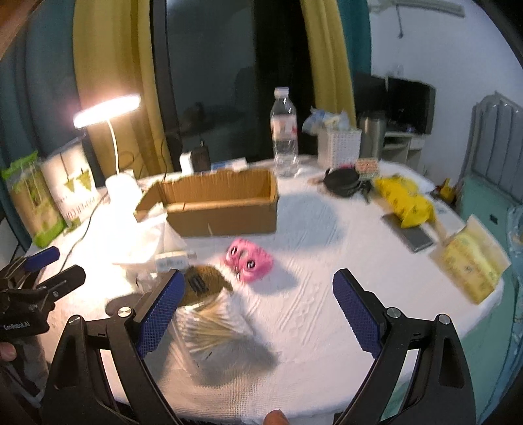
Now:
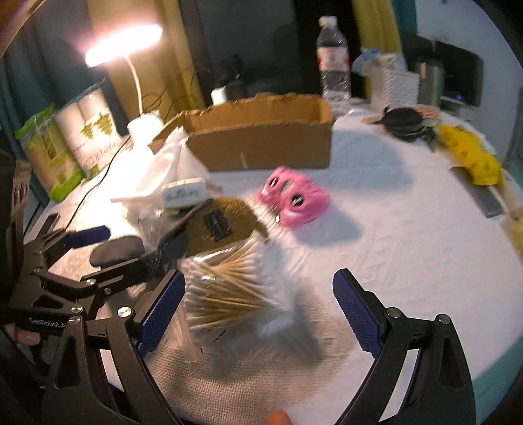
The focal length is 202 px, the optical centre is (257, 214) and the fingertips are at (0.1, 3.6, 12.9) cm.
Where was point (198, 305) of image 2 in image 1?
[193, 337]
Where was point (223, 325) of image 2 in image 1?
[210, 348]
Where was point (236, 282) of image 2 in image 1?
[216, 321]
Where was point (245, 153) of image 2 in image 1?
[211, 224]
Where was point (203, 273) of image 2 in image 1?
[193, 317]
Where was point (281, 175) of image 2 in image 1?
[238, 245]
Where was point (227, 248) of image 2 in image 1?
[206, 300]
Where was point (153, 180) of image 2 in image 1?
[144, 248]
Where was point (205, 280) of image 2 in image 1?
[196, 321]
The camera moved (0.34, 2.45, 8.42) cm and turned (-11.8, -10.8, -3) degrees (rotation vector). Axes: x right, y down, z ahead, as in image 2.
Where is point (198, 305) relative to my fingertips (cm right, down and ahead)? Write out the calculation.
Same point in image 1: (193, 337)
Lens distortion: too large to triangulate
Depth ≈ 12.2 cm
Right of the camera ≈ -4.0 cm
Down from the camera ≈ 6.2 cm
From the fingertips = (right, down, depth) - fingertips = (-4.0, 6.2, 12.2) - (0.1, 3.6, 12.9) = (-4.1, 2.6, -0.7) cm
Is that point where the fingertips would close? no
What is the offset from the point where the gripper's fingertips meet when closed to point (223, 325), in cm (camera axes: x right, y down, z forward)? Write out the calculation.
Same point in image 1: (210, 348)
Lens distortion: too large to triangulate
Depth ≈ 11.9 cm
Right of the camera ≈ -2.3 cm
Down from the camera ≈ 7.4 cm
From the fingertips = (right, down, depth) - fingertips = (-2.3, 7.4, 11.9) - (0.1, 3.6, 12.9) = (-2.4, 3.8, -1.0) cm
Is that point where the fingertips would close? no
